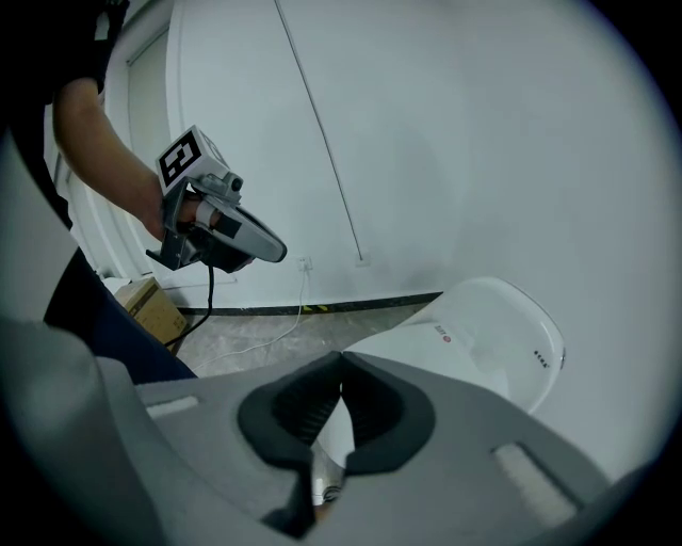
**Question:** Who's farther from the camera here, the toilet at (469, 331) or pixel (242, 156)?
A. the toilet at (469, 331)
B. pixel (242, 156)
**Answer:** B

